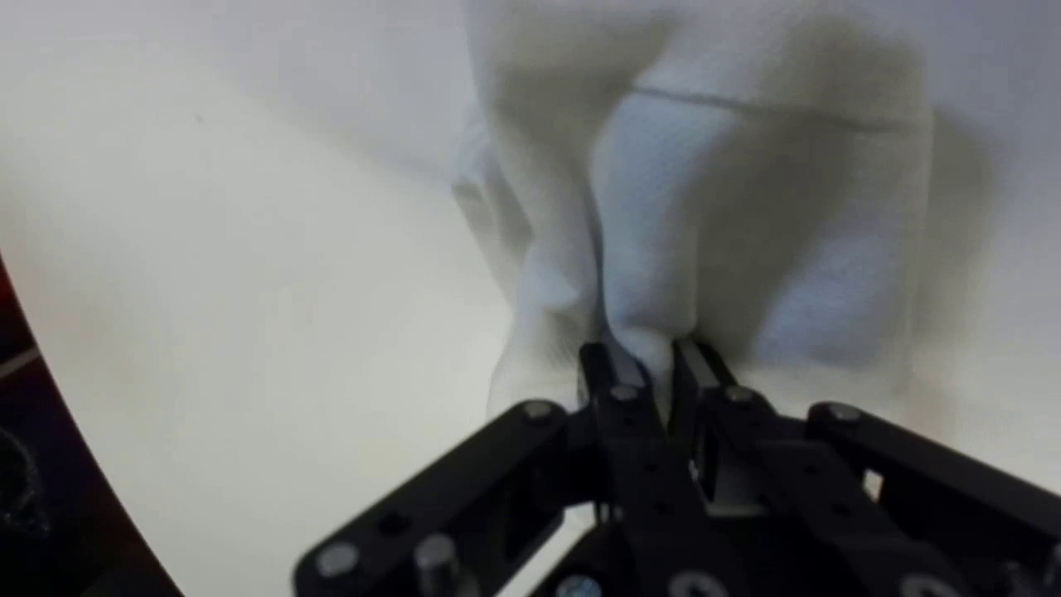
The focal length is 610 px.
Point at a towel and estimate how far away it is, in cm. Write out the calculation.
Location: (690, 181)
Endpoints: (461, 206), (924, 208)
Apparent span = √((924 − 461)² + (208 − 206)²) = 463 px
True span ≈ 12.3 cm
Distance from the camera = focal length × true span / apparent span = 610 × 12.3 / 463 = 16.2 cm
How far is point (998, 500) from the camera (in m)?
0.099
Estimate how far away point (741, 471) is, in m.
0.112
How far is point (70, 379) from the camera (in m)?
0.264
